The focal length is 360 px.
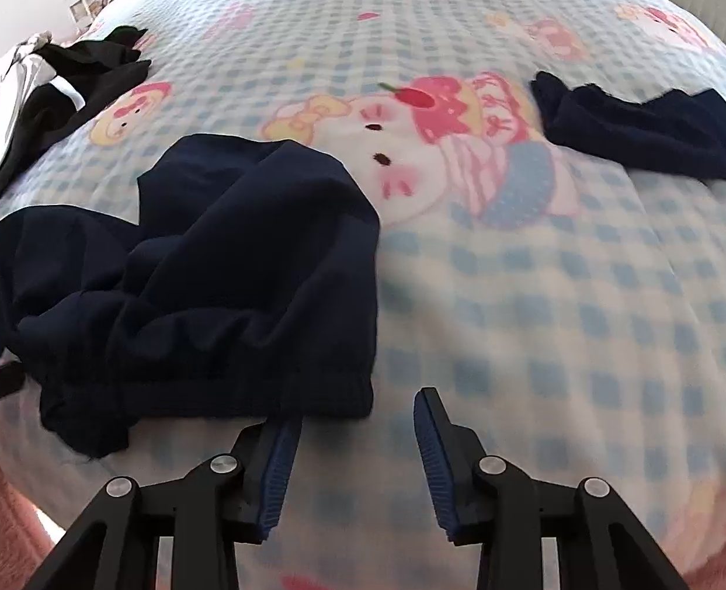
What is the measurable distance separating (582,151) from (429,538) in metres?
0.257

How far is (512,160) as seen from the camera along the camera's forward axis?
0.196 meters

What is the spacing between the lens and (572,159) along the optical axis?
200 mm

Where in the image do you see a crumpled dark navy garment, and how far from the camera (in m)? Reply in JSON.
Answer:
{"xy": [216, 276], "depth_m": 0.122}

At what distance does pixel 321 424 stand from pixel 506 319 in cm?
8.5

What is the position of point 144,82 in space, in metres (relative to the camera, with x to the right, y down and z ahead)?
(-0.280, -0.278, 0.340)

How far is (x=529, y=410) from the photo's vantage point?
0.120 metres

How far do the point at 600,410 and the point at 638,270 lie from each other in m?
0.077

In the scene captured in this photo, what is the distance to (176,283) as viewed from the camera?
117mm

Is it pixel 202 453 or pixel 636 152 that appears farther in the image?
pixel 636 152

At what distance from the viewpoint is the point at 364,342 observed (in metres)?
0.115

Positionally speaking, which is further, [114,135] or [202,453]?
[114,135]

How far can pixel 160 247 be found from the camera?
12.4cm

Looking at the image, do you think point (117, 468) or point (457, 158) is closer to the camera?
point (117, 468)

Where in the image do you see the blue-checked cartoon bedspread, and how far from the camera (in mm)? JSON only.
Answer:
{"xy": [590, 305], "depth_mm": 133}

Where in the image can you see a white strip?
[71,94]

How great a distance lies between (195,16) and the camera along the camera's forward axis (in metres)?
0.485

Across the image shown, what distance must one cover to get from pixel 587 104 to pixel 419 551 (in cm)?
31.6

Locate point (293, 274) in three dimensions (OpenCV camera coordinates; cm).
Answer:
(-2.5, -0.8, 12.8)

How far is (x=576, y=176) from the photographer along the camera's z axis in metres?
0.187
